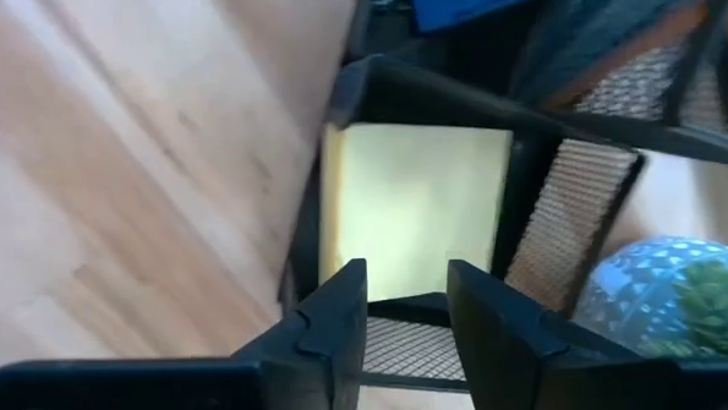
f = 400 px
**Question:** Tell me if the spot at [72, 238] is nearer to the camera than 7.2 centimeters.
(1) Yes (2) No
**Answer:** (2)

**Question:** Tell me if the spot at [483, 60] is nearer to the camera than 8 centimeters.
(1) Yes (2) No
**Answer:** (2)

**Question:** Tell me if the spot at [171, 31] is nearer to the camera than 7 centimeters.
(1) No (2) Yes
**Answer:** (1)

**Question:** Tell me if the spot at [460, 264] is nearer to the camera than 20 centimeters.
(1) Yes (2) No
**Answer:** (1)

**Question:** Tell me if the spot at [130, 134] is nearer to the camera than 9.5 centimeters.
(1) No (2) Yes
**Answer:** (1)

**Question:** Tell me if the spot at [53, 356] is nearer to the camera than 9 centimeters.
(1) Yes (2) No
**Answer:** (2)

